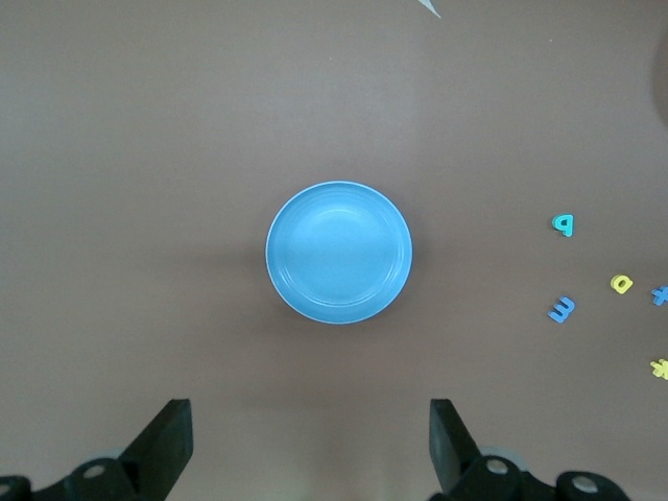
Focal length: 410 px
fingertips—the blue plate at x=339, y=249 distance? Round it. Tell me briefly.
The straight-line distance between the gripper tips and the blue plate at x=339, y=249 is 41 cm.

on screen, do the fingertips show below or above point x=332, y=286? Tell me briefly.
The fingertips appear below point x=332, y=286 in the frame.

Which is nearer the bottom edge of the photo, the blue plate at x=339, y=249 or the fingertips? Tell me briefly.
The fingertips are nearer the bottom of the photo than the blue plate at x=339, y=249.

